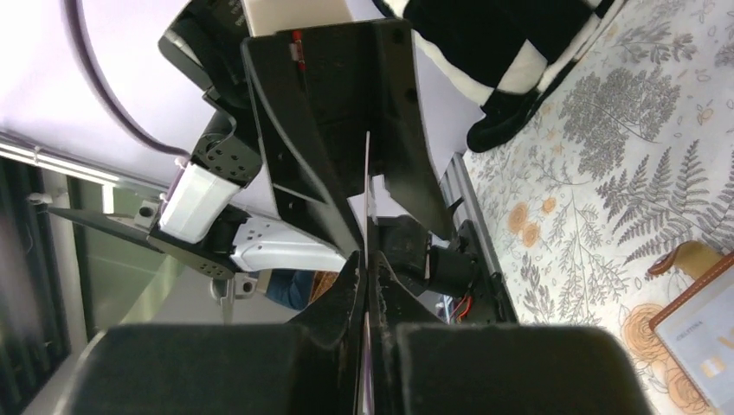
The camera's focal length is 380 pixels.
**Question:** What's the distance from my viewpoint to point (61, 123)?
**Answer:** about 0.741 m

**Question:** distance camera point (224, 59)
**Answer:** about 0.251 m

**Question:** distance from camera to point (320, 167)?
**Answer:** about 0.175 m

**Question:** For this image, determine the depth of point (633, 217).
**Answer:** about 0.296 m

**Question:** What distance is point (58, 308) from the camera at?
**Answer:** about 3.134 m

**Question:** Point (241, 105) — depth?
**Answer:** about 0.295 m

**Question:** More than 1 m between the camera and point (455, 67)?
**Answer:** no

